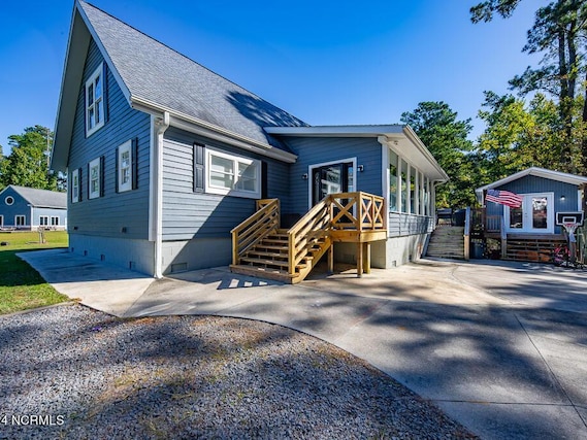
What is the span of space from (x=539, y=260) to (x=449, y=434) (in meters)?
12.5

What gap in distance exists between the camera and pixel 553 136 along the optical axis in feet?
49.0

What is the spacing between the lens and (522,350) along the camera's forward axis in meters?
2.69

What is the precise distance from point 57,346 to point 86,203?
9.22 m

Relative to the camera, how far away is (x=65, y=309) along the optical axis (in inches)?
157

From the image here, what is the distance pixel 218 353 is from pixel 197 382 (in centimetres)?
47

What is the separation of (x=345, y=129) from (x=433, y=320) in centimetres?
588

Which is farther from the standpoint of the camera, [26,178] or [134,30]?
[26,178]

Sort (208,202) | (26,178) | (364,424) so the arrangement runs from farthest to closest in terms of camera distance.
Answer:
(26,178)
(208,202)
(364,424)

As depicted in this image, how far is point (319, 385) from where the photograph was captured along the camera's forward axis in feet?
6.84

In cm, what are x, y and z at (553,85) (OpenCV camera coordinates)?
(1585, -824, 1562)

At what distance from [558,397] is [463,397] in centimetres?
73

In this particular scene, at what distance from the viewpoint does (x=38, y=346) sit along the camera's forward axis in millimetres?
2786

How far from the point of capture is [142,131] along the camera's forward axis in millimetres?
6781

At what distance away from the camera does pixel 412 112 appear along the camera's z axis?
80.6 ft

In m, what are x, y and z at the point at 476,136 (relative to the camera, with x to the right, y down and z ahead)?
(15.87, -7.27, 22.37)

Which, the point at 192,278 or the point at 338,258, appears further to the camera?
the point at 338,258

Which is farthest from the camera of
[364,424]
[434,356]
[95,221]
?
[95,221]

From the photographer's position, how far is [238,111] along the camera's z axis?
9394 mm

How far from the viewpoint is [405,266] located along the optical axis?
841 centimetres

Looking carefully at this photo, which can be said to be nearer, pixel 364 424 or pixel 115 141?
pixel 364 424

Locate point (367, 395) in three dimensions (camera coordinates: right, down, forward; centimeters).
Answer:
(57, 133, 197)

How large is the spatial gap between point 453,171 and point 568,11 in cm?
1155
